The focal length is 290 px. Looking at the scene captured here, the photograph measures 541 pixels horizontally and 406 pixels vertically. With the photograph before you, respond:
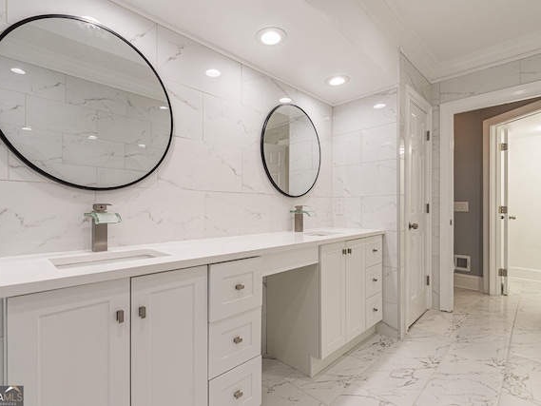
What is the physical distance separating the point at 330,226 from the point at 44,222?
7.18ft

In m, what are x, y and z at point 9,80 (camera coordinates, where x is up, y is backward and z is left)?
(0.47, -1.12, 1.01)

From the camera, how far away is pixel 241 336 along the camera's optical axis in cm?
130

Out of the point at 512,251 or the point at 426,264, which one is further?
the point at 512,251

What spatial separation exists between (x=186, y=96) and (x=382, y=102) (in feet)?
5.50

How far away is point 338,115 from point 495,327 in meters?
2.36

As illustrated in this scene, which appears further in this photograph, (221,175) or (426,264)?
(426,264)

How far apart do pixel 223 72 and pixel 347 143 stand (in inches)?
53.5

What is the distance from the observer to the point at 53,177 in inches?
47.4

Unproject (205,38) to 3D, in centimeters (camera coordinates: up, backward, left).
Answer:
(98, -174, 39)

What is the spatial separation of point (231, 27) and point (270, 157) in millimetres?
867

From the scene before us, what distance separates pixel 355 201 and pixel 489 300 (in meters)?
2.14

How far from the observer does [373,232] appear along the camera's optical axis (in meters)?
2.30

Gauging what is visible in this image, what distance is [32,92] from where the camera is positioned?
3.82 ft

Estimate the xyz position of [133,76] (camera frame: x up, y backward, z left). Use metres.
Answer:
(0.63, -1.45, 0.68)

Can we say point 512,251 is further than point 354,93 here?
Yes

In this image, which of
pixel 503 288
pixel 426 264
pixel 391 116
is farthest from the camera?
pixel 503 288

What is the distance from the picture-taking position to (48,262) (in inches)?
41.1

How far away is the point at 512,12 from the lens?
2176mm

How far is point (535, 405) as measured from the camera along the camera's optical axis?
61.6 inches

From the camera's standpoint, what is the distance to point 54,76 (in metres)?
1.22

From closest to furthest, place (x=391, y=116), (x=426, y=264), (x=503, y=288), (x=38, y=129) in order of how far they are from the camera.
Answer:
(x=38, y=129) → (x=391, y=116) → (x=426, y=264) → (x=503, y=288)

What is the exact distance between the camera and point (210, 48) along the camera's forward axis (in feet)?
5.92
